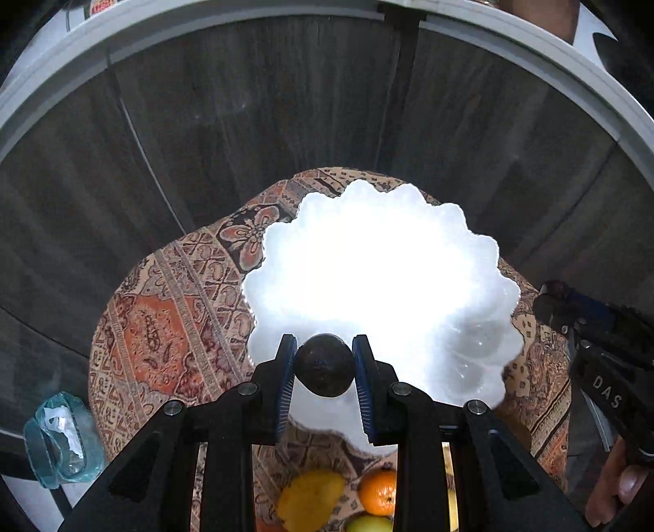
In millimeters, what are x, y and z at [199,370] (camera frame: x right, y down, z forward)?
(-134, 100, 234)

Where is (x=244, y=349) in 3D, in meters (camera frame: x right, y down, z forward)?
(-0.084, 0.076, 0.250)

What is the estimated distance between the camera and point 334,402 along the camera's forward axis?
20.5 centimetres

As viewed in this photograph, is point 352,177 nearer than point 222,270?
No

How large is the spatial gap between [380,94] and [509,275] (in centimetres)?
39.6

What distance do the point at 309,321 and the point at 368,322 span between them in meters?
0.063

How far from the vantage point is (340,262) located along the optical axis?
0.293 meters

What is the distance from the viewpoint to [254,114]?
0.292m

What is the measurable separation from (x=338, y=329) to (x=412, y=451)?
8.37 inches

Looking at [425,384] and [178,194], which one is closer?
[425,384]

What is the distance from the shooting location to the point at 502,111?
0.765 ft

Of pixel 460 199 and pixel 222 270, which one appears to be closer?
pixel 222 270

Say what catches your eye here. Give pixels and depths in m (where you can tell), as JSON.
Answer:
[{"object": "scalloped white bowl", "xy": [482, 327], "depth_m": 0.240}, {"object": "green fruit", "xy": [368, 524]}, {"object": "yellow lemon", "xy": [309, 499]}, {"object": "round dark fruit", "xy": [325, 370], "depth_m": 0.102}, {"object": "patterned orange-brown cloth", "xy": [164, 327], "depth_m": 0.253}]

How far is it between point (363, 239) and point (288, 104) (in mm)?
236

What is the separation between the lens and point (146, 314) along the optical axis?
0.259 metres

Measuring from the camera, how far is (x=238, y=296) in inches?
10.99

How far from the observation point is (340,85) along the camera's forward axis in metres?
0.326

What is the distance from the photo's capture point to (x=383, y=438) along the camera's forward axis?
0.061 meters
